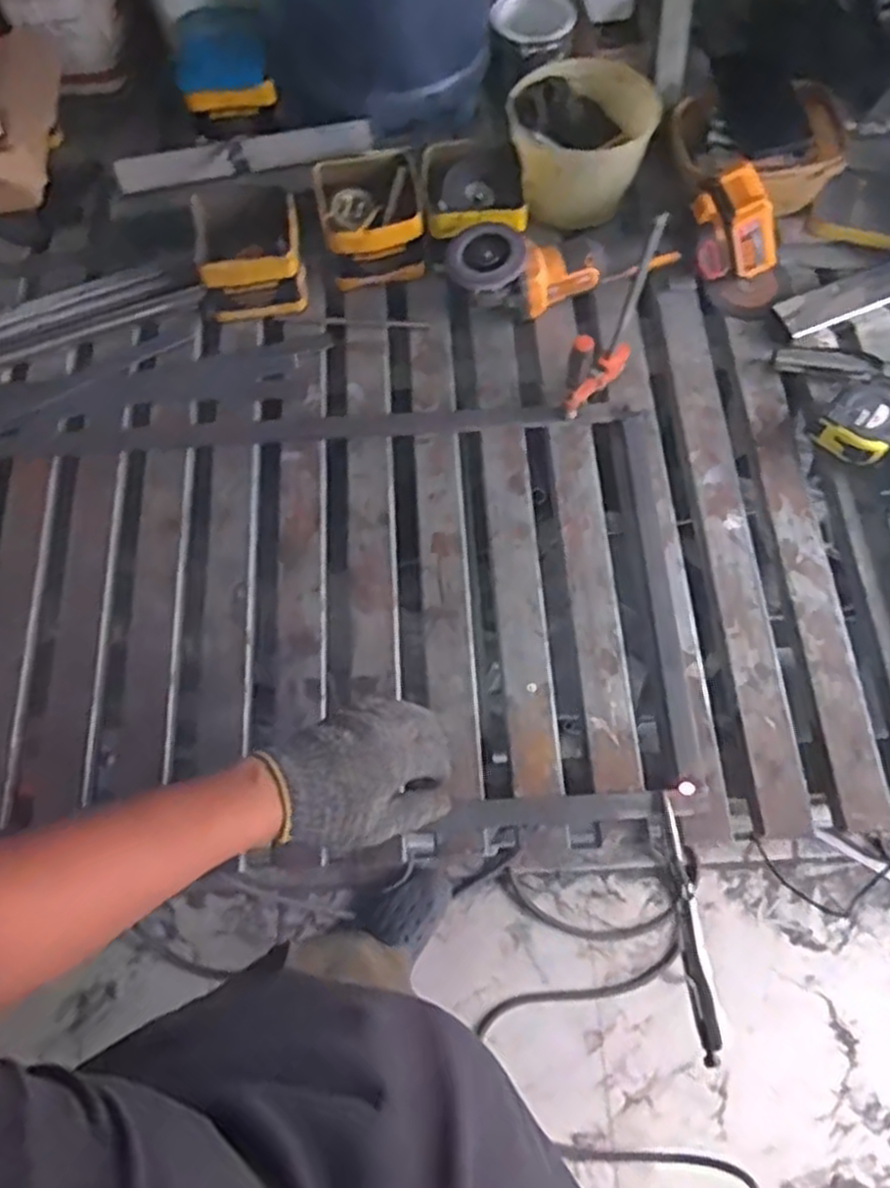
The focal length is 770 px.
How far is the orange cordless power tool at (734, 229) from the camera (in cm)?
89.2
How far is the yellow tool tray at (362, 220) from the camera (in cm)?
93.7
